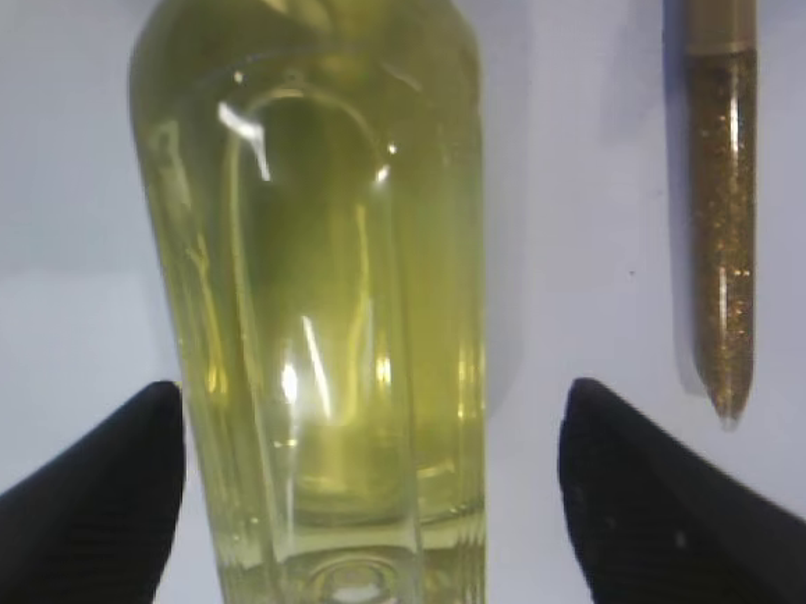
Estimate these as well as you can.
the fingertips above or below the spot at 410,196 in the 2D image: Below
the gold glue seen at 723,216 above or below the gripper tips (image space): Above
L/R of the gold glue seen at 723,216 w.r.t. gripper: Right
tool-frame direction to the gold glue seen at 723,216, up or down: Up
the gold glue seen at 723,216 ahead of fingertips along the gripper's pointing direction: 5.5 cm
